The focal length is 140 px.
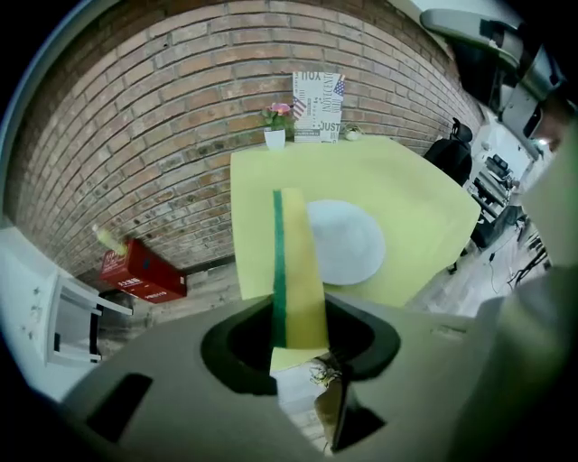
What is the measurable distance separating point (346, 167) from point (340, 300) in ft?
1.136

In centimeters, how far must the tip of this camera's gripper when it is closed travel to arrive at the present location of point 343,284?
6.9

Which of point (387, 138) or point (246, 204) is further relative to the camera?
point (387, 138)

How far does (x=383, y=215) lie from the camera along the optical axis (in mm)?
228

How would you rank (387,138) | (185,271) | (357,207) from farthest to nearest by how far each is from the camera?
1. (185,271)
2. (387,138)
3. (357,207)

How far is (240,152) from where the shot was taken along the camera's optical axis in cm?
43.3

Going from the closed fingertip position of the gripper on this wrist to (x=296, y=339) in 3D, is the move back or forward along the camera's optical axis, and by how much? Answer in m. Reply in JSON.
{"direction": "back", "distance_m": 0.026}

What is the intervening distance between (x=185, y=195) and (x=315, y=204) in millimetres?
579

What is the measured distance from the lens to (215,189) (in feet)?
1.760

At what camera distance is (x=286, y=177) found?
0.311m

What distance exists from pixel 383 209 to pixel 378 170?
17.3 centimetres

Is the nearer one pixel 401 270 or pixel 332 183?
pixel 401 270

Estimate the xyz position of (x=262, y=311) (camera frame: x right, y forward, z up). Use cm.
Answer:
(-2.1, 8.4, -5.7)

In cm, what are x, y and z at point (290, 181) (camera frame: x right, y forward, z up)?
(-0.5, 29.9, 10.7)

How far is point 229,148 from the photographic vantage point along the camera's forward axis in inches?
17.17

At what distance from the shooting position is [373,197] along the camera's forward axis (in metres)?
0.259

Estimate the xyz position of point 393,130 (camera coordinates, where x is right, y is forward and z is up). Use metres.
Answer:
(0.576, 0.571, 0.566)

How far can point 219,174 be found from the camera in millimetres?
495

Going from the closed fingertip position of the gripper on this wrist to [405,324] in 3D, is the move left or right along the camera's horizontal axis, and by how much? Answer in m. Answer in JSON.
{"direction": "right", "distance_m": 0.051}

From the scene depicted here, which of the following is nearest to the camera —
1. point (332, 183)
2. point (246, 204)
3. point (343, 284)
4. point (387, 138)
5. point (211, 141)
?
point (343, 284)

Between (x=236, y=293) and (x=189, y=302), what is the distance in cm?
39.7

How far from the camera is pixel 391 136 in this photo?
1.969ft

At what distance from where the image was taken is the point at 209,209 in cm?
59.7

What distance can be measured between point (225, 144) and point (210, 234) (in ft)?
1.636

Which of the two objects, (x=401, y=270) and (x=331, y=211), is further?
(x=331, y=211)

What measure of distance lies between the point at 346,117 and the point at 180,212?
874 millimetres

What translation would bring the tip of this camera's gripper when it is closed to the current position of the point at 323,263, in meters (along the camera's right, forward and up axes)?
(0.033, 0.063, 0.009)
